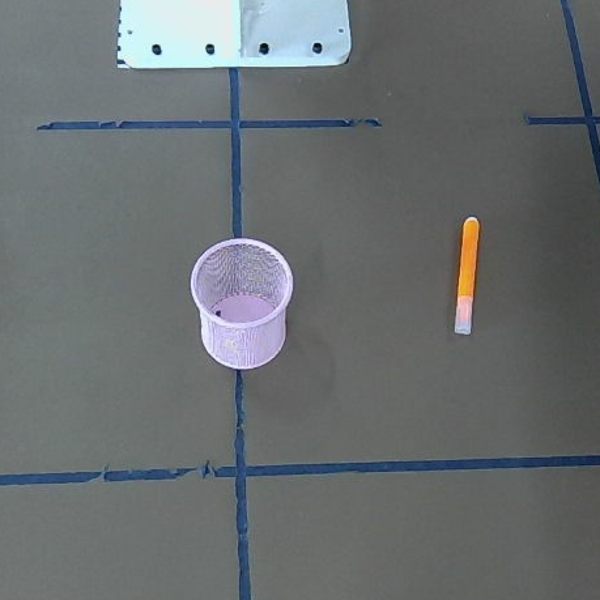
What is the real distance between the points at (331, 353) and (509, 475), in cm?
20.5
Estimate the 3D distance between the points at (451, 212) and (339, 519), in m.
0.359
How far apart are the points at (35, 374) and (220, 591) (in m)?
0.277
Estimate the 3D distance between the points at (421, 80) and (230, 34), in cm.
22.1
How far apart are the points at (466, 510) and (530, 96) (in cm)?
49.4
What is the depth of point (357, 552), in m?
0.810
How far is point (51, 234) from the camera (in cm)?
92.7
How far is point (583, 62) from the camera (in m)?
1.059
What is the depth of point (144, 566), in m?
0.800
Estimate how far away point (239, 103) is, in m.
1.009
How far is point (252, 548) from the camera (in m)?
0.808
